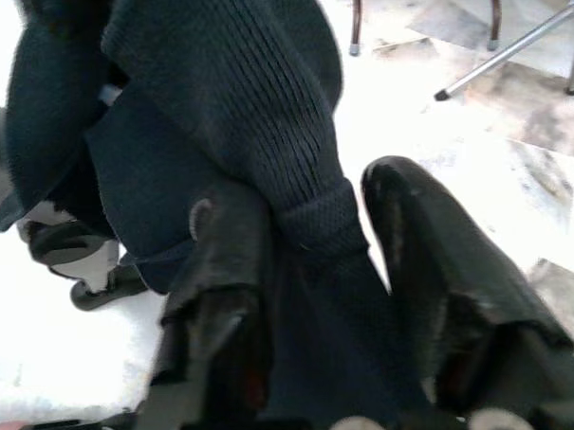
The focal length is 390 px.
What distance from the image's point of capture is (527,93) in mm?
1107

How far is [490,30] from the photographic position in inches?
47.20

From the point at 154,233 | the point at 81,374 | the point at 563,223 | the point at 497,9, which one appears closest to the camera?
the point at 154,233

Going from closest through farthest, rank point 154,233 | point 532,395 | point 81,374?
point 532,395
point 154,233
point 81,374

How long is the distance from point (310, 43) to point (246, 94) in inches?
0.78

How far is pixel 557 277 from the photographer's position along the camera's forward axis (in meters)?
0.879

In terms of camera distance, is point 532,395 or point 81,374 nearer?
point 532,395

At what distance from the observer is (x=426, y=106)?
1.033 m

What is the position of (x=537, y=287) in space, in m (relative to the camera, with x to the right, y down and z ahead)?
(0.566, 0.164, 0.863)

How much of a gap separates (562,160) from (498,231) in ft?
1.049

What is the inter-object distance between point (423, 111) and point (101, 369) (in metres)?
0.961

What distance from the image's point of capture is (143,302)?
0.766 m

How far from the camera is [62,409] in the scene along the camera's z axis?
0.696 m

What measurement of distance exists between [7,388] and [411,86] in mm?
1139

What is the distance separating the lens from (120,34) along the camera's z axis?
0.078 m

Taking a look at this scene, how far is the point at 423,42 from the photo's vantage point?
1136 mm

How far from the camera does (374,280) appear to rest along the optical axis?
0.078 meters

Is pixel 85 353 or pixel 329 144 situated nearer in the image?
pixel 329 144

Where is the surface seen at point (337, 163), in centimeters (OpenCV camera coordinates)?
(1.1, -1.1, 8.2)

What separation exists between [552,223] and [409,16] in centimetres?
72.8

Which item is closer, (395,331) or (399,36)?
(395,331)

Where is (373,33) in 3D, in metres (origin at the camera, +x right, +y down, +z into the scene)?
(0.253, -0.533, 1.124)

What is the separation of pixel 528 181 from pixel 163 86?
1107mm
